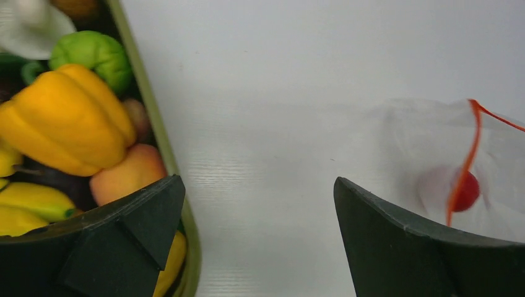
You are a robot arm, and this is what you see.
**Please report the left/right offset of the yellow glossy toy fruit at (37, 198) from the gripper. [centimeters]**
17.5 centimeters to the left, approximately.

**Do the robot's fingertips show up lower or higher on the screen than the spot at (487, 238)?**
The robot's fingertips are higher in the photo.

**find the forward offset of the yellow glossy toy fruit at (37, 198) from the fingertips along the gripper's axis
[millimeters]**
Close to 19 millimeters.

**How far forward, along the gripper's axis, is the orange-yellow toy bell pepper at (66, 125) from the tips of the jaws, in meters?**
0.049 meters from the fingertips.

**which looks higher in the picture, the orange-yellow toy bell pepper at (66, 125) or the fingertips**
The orange-yellow toy bell pepper at (66, 125) is higher in the picture.

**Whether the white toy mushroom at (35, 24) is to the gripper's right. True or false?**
False

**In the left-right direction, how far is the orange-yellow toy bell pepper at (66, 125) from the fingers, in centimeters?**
13.6 centimeters to the left to line up with the orange-yellow toy bell pepper at (66, 125).

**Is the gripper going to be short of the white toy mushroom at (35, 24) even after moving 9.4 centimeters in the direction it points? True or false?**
True

